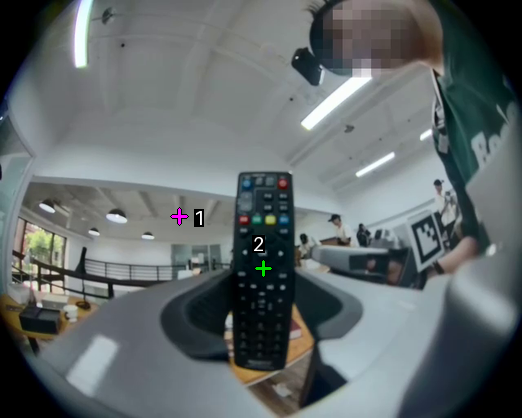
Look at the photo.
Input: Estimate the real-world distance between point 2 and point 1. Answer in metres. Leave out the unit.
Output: 7.12
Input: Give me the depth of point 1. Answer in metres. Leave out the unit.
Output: 5.74
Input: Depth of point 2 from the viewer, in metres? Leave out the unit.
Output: 0.09
